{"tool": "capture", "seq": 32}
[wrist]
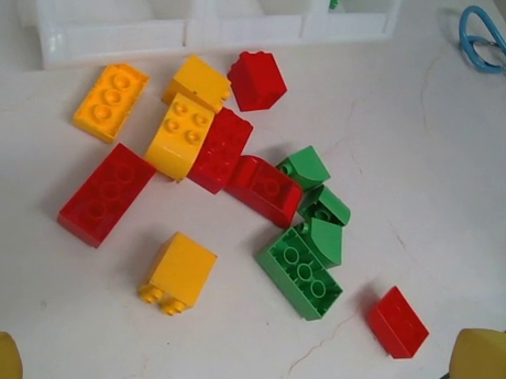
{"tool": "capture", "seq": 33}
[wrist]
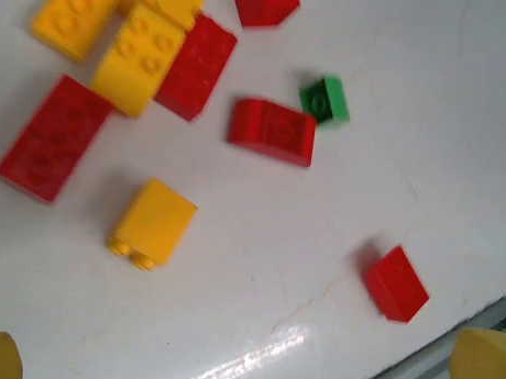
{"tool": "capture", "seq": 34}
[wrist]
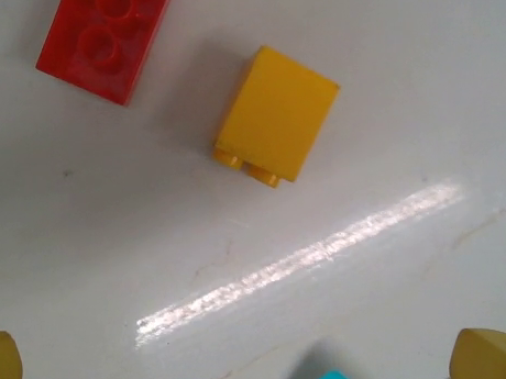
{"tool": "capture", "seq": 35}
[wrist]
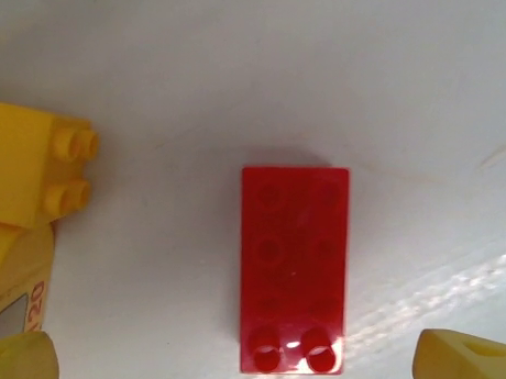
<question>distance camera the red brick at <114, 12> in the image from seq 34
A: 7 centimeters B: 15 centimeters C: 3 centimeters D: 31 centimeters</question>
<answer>B</answer>
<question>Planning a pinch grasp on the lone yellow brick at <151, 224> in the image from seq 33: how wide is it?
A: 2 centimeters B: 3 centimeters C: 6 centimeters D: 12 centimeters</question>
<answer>B</answer>
